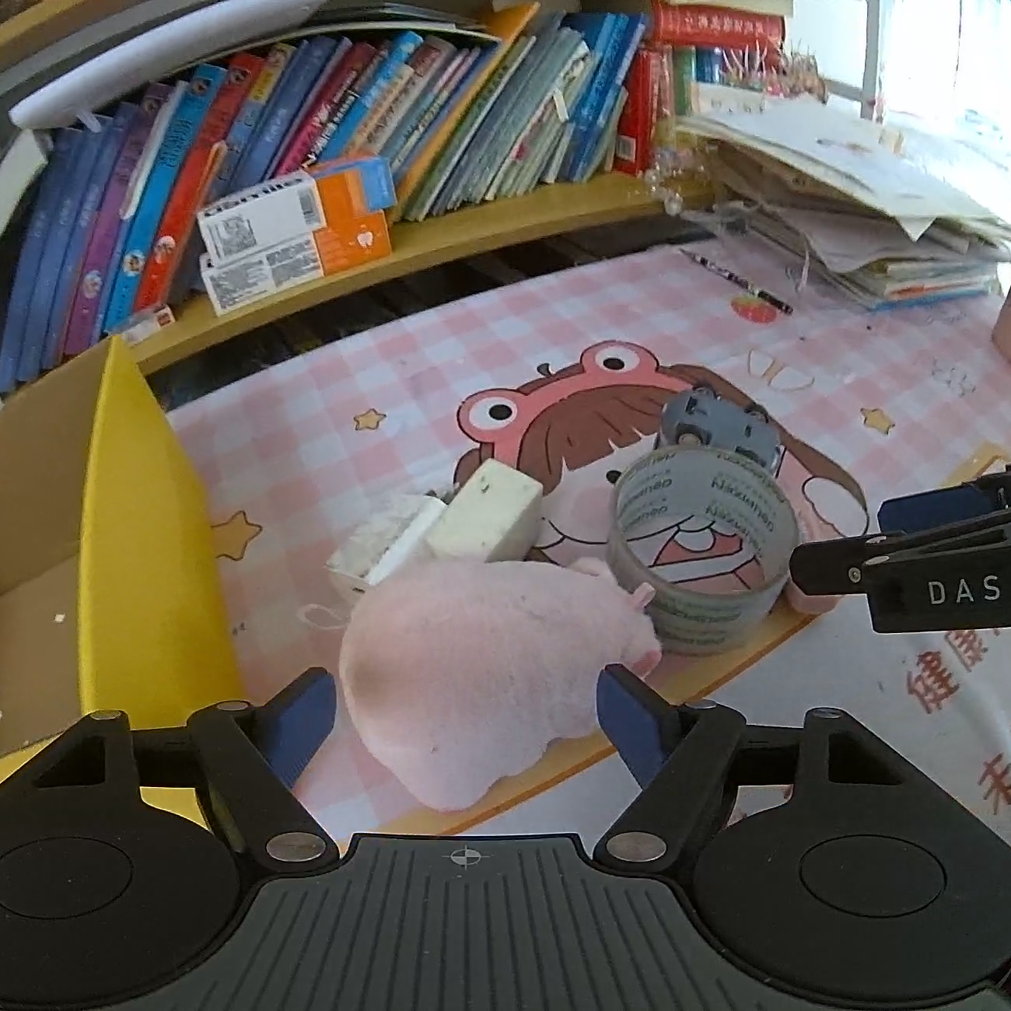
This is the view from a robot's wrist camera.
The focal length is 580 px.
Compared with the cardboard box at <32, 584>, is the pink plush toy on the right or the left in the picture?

right

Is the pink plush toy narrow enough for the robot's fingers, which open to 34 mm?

No.

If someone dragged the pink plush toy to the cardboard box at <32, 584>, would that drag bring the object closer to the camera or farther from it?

farther

